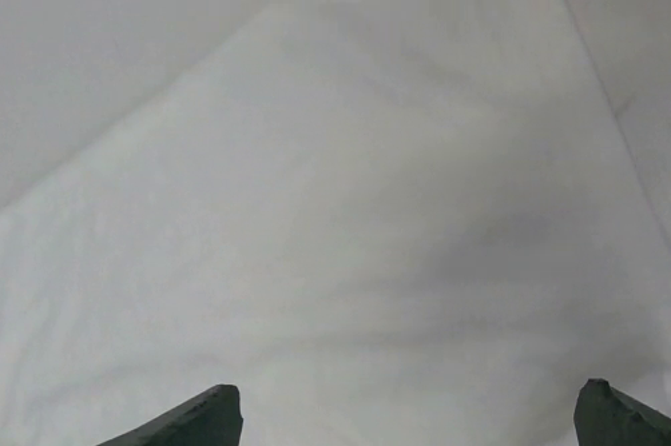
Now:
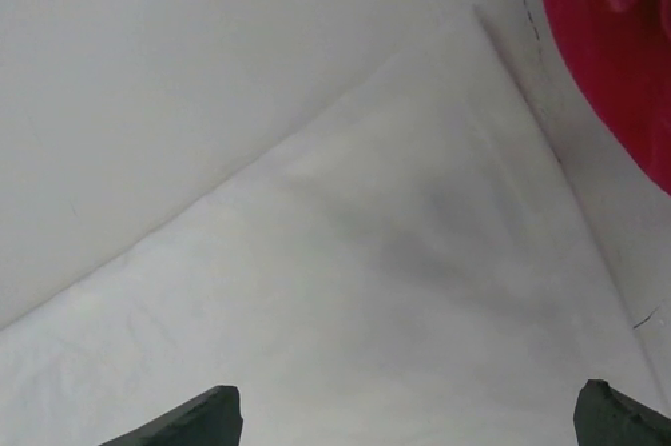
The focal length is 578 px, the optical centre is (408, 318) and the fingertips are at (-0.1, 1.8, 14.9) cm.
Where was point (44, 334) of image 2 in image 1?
[83, 181]
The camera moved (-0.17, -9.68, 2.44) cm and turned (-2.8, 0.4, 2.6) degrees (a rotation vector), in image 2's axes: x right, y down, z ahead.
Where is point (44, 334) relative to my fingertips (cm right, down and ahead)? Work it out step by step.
Same point in image 1: (83, 181)
Lens distortion: small
With the camera's turn undone = (83, 181) rotated by (2.8, -0.4, -2.6) degrees = (67, 166)
Disparity in y = 166 - 334 = -168 px
Pixels from centre = 166 - 318 = -152 px
Depth = (focal length * move down - pixels from centre * move ahead) / disparity = (578 * (-9.68) - (-152) * 2.44) / (-168) = (-5595.04 - (-370.88)) / (-168) = -5224.16 / (-168) = 31.1 cm
Right of the camera = (x - centre x) * depth / focal length = (44 - 408) * 31.1 / 578 = -19.6 cm
Down from the camera = (y - centre y) * depth / focal length = (334 - 318) * 31.1 / 578 = 0.9 cm
Offset = (right, down, depth) - fingertips = (-19.6, 0.9, 31.1) - (-0.1, 1.8, 14.9) = (-19.5, -0.9, 16.2) cm
If I closed now, would that point be between the fingertips? no
